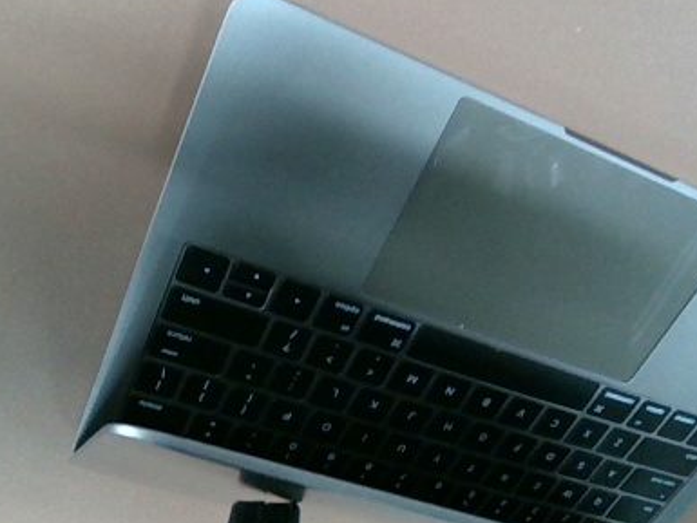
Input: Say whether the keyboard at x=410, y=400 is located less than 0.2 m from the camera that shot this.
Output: nope
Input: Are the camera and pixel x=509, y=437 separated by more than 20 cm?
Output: yep
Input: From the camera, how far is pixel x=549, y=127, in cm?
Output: 26.0 cm
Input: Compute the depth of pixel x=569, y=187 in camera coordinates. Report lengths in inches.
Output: 10.7 in
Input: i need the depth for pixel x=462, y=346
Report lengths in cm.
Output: 29.7 cm
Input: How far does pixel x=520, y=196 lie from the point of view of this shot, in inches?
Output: 10.6 in
